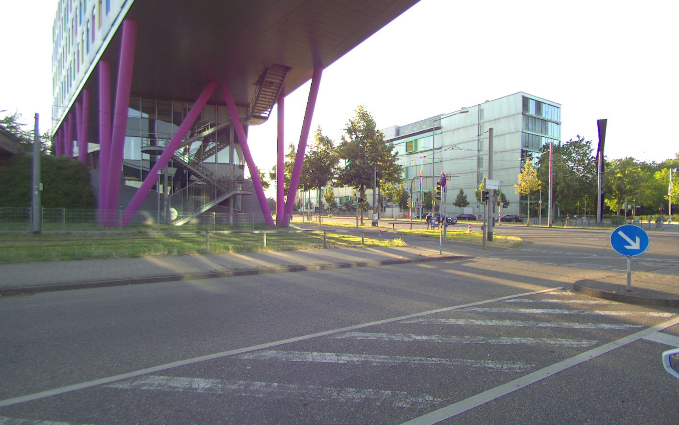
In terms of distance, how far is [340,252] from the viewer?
1296 centimetres

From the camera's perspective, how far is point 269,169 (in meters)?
59.0

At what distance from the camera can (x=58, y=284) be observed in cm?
715

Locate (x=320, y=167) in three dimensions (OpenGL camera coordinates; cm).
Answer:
(-320, 673, -5117)

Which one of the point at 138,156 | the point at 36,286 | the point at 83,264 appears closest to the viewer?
the point at 36,286

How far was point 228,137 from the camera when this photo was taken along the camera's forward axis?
3258 cm

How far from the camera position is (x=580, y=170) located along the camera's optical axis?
6729 cm

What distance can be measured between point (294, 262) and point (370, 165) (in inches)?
1178

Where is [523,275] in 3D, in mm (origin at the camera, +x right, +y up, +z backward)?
(4728, -1504, -9064)

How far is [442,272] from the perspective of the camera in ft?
30.9

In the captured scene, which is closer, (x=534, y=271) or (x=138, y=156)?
(x=534, y=271)

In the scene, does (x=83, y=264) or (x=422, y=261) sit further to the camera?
(x=422, y=261)

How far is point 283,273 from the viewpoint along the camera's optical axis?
9055 mm

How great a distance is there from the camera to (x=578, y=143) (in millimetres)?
67315

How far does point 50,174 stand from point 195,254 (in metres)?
27.0

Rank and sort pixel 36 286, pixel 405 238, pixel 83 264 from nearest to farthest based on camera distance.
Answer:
pixel 36 286, pixel 83 264, pixel 405 238

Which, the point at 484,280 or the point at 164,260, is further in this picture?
the point at 164,260

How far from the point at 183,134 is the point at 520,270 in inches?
1141

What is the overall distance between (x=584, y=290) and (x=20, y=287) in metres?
11.2

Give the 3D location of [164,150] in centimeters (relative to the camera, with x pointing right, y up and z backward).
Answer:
(-1413, 491, -2772)

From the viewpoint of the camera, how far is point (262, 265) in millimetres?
9717

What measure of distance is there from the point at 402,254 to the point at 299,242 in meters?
5.26

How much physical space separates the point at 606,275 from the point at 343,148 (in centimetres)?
3069
